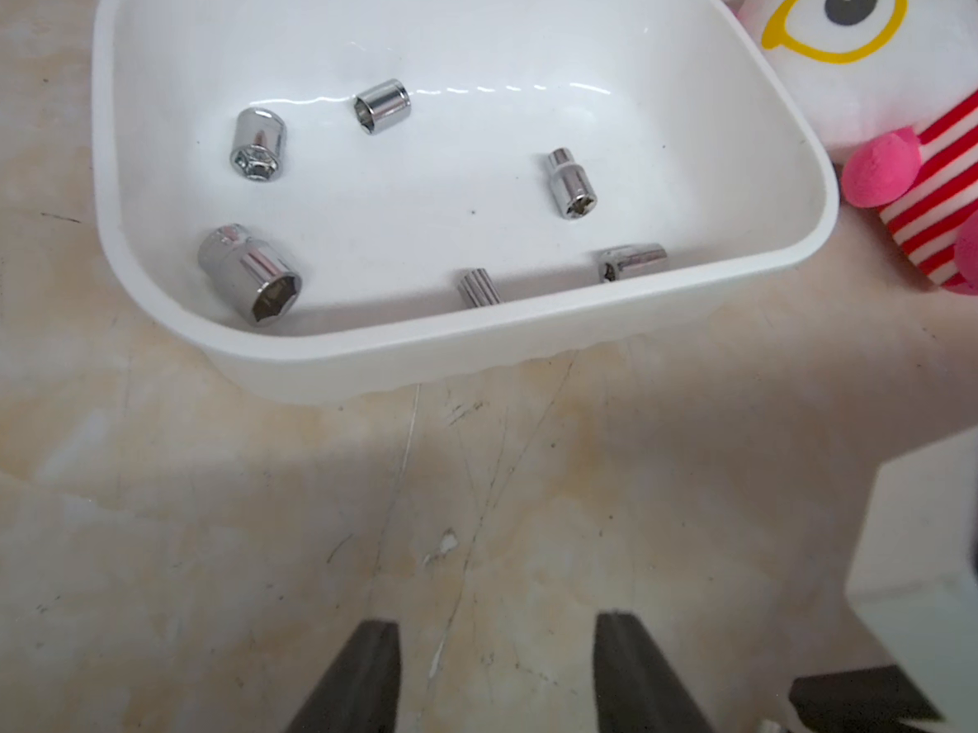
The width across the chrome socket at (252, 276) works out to 0.9 in.
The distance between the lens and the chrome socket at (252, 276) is 7.5 in.
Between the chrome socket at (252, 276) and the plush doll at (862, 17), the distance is 11.2 in.
